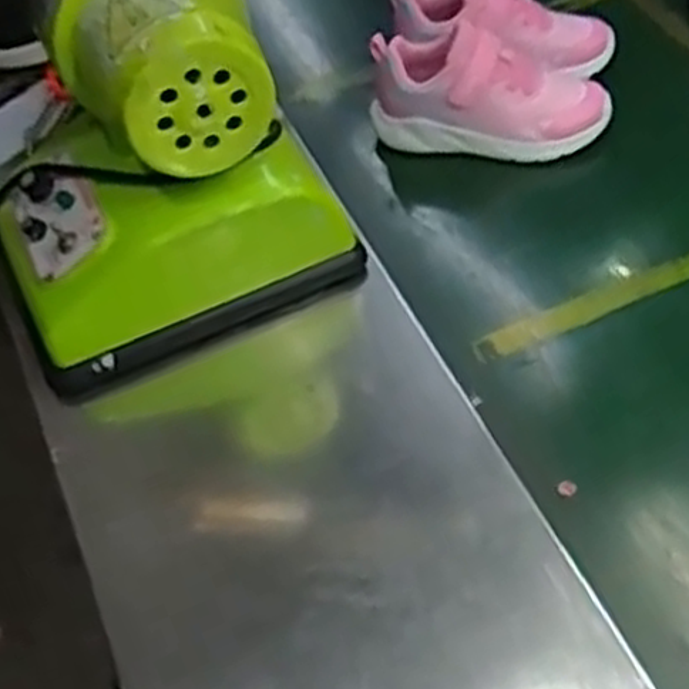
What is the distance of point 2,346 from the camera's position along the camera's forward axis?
147.9cm

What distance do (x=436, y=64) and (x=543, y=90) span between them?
0.09 m

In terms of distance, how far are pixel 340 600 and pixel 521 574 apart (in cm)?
10.9

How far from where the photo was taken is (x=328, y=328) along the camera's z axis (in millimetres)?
791

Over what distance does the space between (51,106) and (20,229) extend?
0.576 ft

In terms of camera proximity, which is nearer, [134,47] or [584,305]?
[134,47]

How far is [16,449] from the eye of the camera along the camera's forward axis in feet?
4.87

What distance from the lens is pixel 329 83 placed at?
3.146 feet

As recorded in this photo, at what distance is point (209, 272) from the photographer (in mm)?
712

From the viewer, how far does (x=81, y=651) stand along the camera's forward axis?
1.37 meters

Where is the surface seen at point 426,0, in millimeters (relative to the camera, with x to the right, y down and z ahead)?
(71, -292, 898)

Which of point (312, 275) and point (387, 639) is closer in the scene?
point (387, 639)

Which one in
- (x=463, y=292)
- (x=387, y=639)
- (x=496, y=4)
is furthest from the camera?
(x=496, y=4)

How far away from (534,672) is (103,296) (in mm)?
369

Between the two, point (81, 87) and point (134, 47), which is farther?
point (81, 87)

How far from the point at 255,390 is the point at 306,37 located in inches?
15.61

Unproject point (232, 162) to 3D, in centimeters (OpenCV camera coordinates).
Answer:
(-7.1, -11.7, 68.8)

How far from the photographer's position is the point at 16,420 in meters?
1.49

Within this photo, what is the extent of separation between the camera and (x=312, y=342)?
2.603ft

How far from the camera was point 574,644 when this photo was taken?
561mm

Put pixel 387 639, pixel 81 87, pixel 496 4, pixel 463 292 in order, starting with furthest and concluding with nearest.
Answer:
pixel 496 4 → pixel 463 292 → pixel 81 87 → pixel 387 639

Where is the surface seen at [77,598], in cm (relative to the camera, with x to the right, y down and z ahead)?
(-35.8, 34.4, 140.1)

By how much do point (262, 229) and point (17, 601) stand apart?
898 millimetres
